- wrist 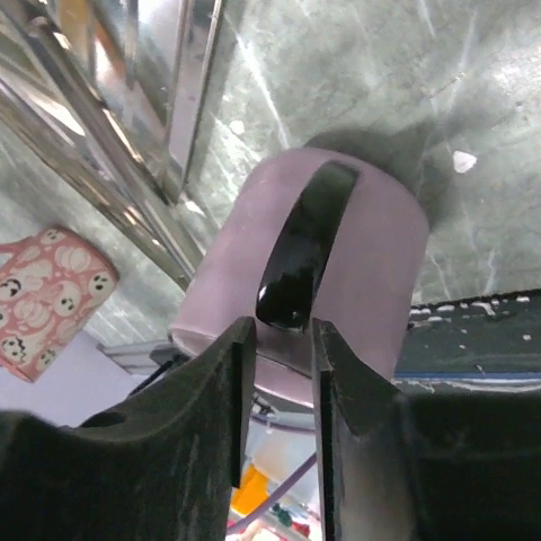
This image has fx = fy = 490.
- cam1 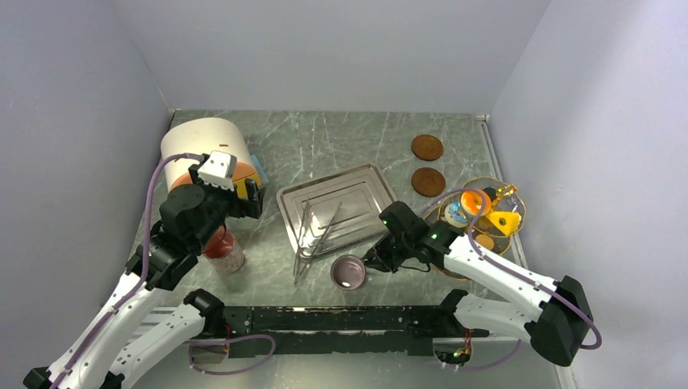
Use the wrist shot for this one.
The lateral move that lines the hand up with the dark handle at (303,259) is 5 millimetres right.
